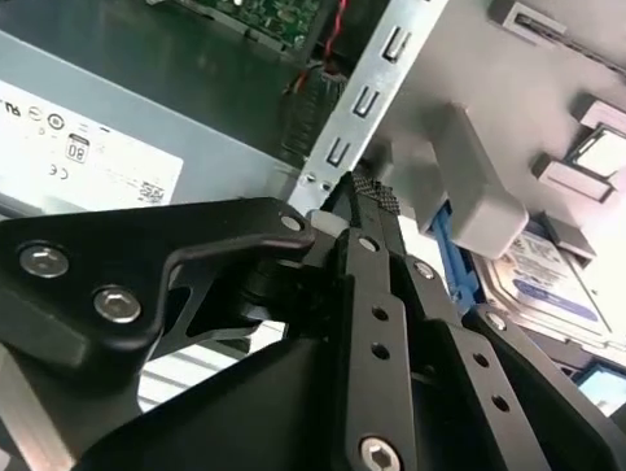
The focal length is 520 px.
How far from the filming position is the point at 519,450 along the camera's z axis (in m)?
0.07

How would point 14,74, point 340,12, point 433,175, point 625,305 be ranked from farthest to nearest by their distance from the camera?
point 625,305
point 433,175
point 14,74
point 340,12

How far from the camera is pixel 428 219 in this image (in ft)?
1.16

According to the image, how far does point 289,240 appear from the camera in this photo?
0.354 ft

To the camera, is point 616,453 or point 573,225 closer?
point 616,453

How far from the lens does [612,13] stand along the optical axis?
0.31m

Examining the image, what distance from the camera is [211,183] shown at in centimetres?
22.0

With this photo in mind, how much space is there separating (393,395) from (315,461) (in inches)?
0.59

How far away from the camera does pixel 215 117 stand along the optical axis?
0.707 ft

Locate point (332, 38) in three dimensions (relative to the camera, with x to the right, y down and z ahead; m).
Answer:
(0.007, -0.070, 0.182)

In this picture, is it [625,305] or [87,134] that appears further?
[625,305]

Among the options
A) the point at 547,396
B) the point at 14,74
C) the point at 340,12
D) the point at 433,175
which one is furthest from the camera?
the point at 433,175

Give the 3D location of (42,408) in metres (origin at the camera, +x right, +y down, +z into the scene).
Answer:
(-0.034, 0.022, 0.066)

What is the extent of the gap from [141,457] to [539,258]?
317 mm

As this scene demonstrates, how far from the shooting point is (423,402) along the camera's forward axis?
8.8cm

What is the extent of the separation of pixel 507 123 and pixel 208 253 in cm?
30.9

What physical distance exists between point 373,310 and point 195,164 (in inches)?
5.58

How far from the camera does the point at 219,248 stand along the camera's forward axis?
0.312 ft

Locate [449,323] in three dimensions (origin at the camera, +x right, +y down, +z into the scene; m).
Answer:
(0.027, 0.017, 0.101)

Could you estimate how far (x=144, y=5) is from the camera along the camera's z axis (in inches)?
11.20

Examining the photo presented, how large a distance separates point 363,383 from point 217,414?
21 mm

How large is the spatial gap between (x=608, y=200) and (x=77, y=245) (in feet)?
1.28

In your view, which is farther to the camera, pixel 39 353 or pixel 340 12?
pixel 340 12
